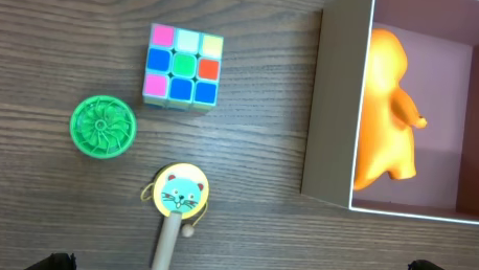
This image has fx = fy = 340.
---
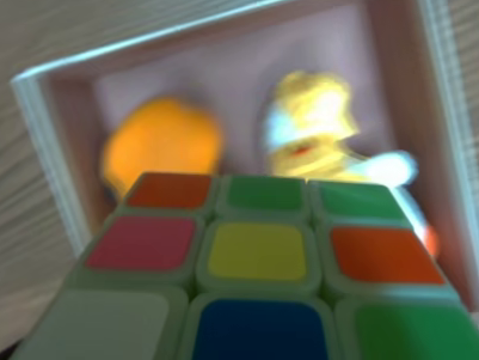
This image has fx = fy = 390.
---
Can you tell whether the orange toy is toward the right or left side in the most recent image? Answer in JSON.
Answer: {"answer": "left"}
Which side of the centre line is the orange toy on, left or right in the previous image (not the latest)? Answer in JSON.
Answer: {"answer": "right"}
